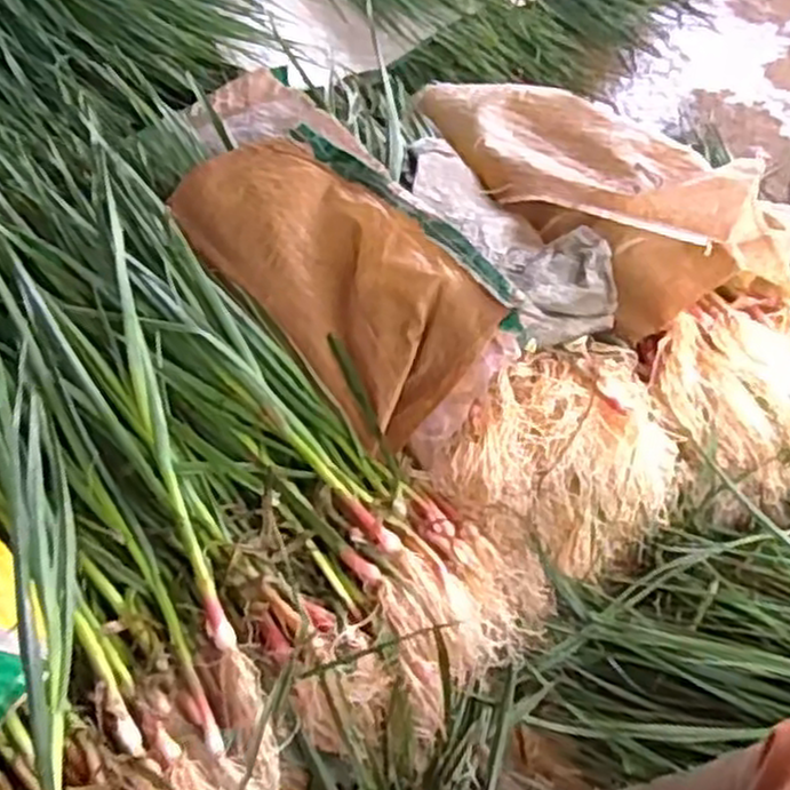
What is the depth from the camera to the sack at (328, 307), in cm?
83.9
